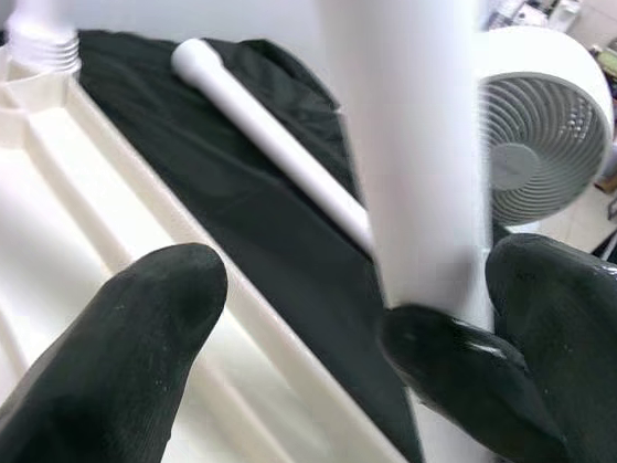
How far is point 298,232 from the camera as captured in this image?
1.218 ft

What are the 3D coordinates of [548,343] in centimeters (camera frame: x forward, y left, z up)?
(7.7, -4.1, -1.9)

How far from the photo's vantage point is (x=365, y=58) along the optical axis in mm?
86

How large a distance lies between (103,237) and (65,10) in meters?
0.177

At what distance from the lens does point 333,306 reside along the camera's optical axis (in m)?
0.323

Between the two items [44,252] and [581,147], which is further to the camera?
[581,147]

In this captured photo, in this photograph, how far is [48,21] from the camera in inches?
12.39

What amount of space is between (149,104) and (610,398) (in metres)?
0.435

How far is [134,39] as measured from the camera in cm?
50.3

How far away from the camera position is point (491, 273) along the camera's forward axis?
0.096 m

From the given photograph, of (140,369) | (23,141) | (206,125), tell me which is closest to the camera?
(140,369)

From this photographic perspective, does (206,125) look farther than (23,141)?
Yes

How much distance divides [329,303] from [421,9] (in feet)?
0.847

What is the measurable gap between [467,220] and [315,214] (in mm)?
296

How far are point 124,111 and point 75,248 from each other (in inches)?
7.07

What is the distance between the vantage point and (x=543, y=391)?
77mm

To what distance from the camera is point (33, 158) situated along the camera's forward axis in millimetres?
301

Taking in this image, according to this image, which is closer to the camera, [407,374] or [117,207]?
[407,374]

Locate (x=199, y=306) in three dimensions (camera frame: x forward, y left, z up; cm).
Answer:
(8.4, 2.0, -1.4)

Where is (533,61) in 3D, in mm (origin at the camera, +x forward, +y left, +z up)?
(511, -260, 197)

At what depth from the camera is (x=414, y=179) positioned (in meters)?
0.097

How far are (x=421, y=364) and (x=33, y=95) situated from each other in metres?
0.337

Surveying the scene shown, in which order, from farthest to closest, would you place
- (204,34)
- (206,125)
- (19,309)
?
(204,34)
(206,125)
(19,309)
